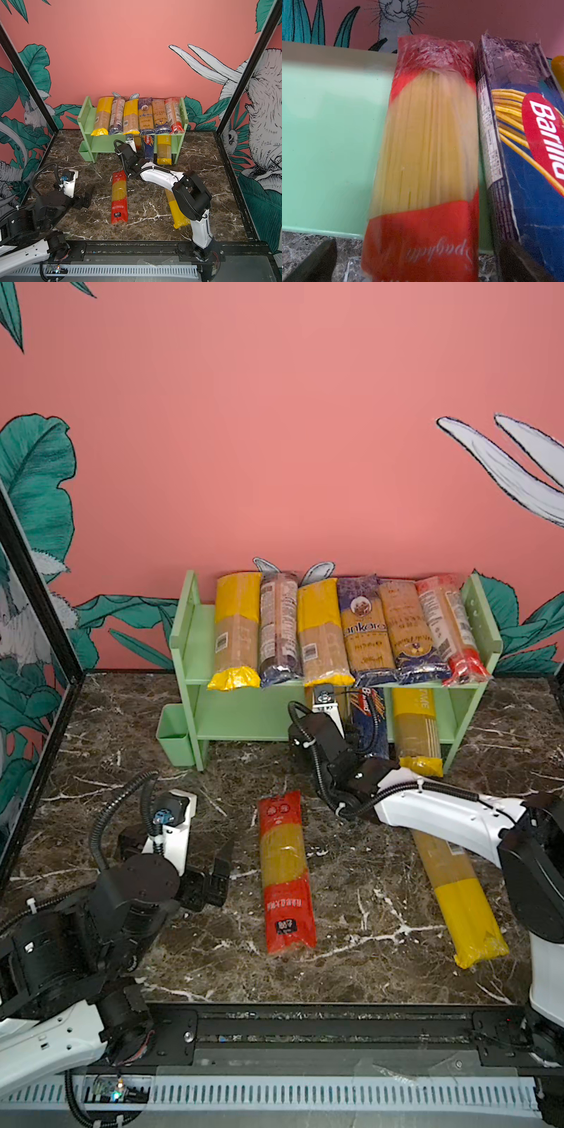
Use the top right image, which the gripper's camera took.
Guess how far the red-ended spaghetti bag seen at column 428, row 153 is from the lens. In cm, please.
It's roughly 12.3 cm from the lens.

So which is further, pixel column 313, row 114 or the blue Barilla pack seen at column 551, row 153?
It would be pixel column 313, row 114.

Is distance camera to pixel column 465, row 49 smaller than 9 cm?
Nope.

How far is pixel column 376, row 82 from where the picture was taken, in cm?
I'd estimate 21.1 cm.

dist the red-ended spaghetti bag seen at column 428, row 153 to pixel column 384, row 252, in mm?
Around 55 mm.

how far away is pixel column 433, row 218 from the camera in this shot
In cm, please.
Looks like 10.0 cm.

